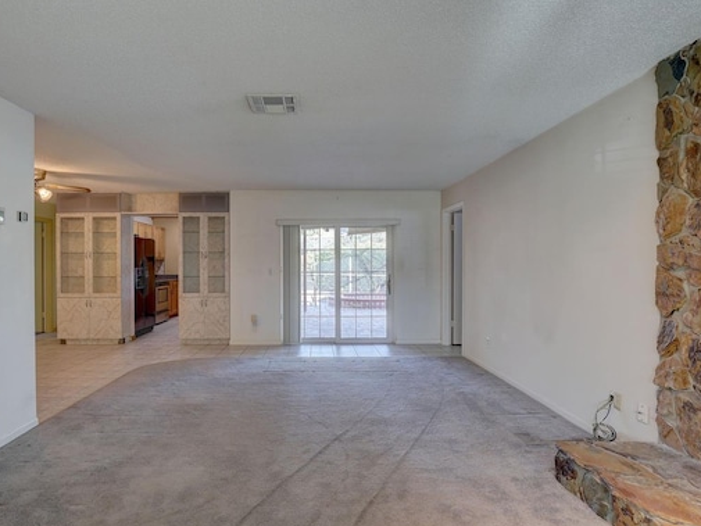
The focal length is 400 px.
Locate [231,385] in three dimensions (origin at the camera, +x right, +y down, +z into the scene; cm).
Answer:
(-130, 132, 420)

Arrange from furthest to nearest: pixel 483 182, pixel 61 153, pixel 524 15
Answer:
1. pixel 483 182
2. pixel 61 153
3. pixel 524 15

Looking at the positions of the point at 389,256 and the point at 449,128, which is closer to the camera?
the point at 449,128

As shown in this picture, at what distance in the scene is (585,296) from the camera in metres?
3.21

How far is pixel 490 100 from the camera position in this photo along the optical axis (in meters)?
2.93

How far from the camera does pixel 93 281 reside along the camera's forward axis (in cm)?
615

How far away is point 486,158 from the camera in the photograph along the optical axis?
458 centimetres

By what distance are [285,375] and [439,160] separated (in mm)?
3029

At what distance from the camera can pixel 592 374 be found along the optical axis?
3136 mm

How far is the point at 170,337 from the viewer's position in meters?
6.71

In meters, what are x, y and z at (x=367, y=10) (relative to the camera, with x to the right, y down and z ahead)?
(0.07, -1.17, 1.85)

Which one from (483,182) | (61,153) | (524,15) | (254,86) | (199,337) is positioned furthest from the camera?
(199,337)

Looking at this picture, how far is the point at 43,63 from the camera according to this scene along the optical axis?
2.17 m

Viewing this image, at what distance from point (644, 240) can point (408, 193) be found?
3994 mm

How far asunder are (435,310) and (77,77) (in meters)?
5.51

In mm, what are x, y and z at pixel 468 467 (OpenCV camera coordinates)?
(744, 1306, 2616)

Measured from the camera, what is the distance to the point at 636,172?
9.02 ft

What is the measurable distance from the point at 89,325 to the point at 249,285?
106 inches

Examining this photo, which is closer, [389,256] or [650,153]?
[650,153]

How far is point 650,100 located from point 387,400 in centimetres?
301

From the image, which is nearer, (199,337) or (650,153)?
(650,153)

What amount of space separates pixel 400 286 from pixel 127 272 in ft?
14.8

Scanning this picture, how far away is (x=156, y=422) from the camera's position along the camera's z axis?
10.4 feet
